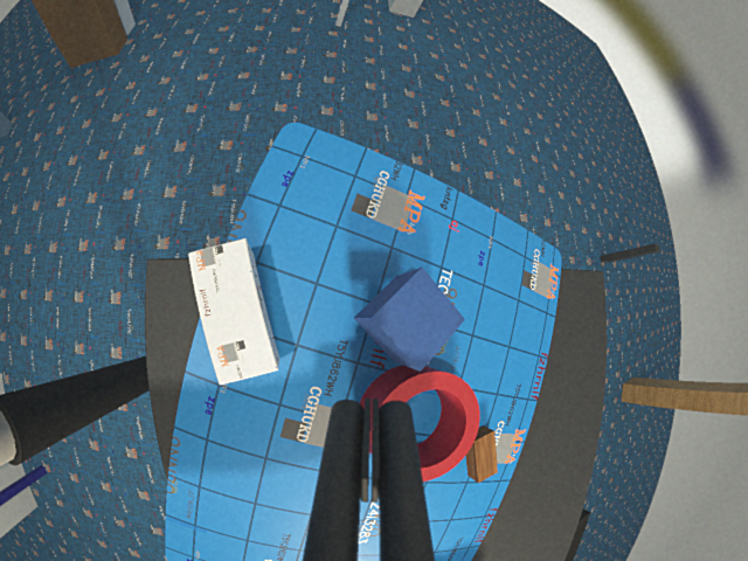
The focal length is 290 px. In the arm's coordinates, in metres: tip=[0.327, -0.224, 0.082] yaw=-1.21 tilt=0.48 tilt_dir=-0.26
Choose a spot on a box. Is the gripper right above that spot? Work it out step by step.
Box: at (233, 311)
Where the gripper would land: (320, 356)
Offset right in the picture ≈ -0.070 m
Offset up in the picture ≈ 0.037 m
Picture right, in the arm's axes = (cos(yaw), sin(yaw)) = (cos(-1.21), sin(-1.21)) = (0.353, -0.936)
Picture up, in the arm's axes = (-sin(yaw), cos(yaw)) = (0.936, 0.353)
Move = offset right * picture right + offset up * picture up = -0.070 * (0.353, -0.936) + 0.037 * (0.936, 0.353) = (0.010, 0.079) m
Goal = tip + move = (0.327, -0.224) + (0.010, 0.079) = (0.337, -0.145) m
Distance to move = sqrt(0.010^2 + 0.079^2) = 0.080 m
Lined up (within 0.02 m)? 0.080 >= 0.02, so no
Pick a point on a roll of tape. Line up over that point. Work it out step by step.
Roll of tape: at (451, 418)
Where the gripper would land: (320, 356)
Offset right in the picture ≈ 0.125 m
Offset up in the picture ≈ -0.066 m
Picture right, in the arm's axes = (cos(yaw), sin(yaw)) = (cos(-1.21), sin(-1.21)) = (0.353, -0.936)
Picture up, in the arm's axes = (-sin(yaw), cos(yaw)) = (0.936, 0.353)
Move = offset right * picture right + offset up * picture up = 0.125 * (0.353, -0.936) + (-0.066) * (0.936, 0.353) = (-0.018, -0.140) m
Goal = tip + move = (0.327, -0.224) + (-0.018, -0.140) = (0.309, -0.364) m
Distance to move = sqrt((-0.018)^2 + (-0.140)^2) = 0.141 m
Lined up to begin with (within 0.02 m)? 0.141 >= 0.02, so no
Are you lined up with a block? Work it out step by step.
Block: at (410, 319)
Where the gripper would land: (320, 356)
Offset right in the picture ≈ 0.061 m
Offset up in the picture ≈ 0.035 m
Picture right, in the arm's axes = (cos(yaw), sin(yaw)) = (cos(-1.21), sin(-1.21)) = (0.353, -0.936)
Picture up, in the arm's axes = (-sin(yaw), cos(yaw)) = (0.936, 0.353)
Move = offset right * picture right + offset up * picture up = 0.061 * (0.353, -0.936) + 0.035 * (0.936, 0.353) = (0.054, -0.045) m
Goal = tip + move = (0.327, -0.224) + (0.054, -0.045) = (0.381, -0.269) m
Distance to move = sqrt(0.054^2 + (-0.045)^2) = 0.070 m
Lined up (within 0.02 m)? 0.070 >= 0.02, so no
